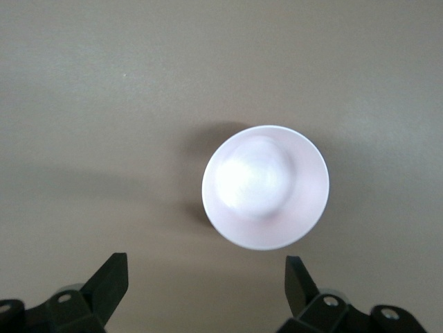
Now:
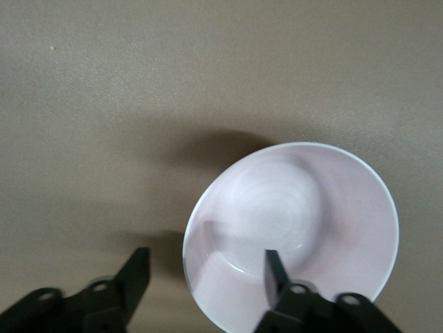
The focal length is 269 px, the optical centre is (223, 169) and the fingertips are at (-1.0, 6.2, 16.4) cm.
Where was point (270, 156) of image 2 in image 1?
[253, 137]
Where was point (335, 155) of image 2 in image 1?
[289, 134]
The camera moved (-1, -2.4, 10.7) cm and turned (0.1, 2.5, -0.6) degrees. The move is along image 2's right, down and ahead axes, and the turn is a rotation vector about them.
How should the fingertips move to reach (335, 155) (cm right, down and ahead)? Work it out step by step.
Same point in image 1: (289, 134)
Lens distortion: small
Without the rotation = (289, 134) rotated by (-0.1, -2.5, 0.6) degrees = (277, 135)
Disparity in x = 277 - 335 = -58 px
Pixels from centre = 277 - 223 = 54 px
Depth = (focal length * move right - pixels from centre * move ahead) / disparity = (269 * (-1) - 54 * 10.7) / (-58) = (-269 - 577.8) / (-58) = -846.8 / (-58) = 14.6 cm
Right of the camera = (x - centre x) * depth / focal length = (335 - 223) * 14.6 / 269 = 6.1 cm
Down from the camera = (y - centre y) * depth / focal length = (155 - 169) * 14.6 / 269 = -0.8 cm
Offset = (right, down, depth) - fingertips = (6.1, -0.8, 14.6) - (-1.0, 6.2, 16.4) = (7.1, -7.0, -1.8) cm
Is that point where the fingertips would close? no
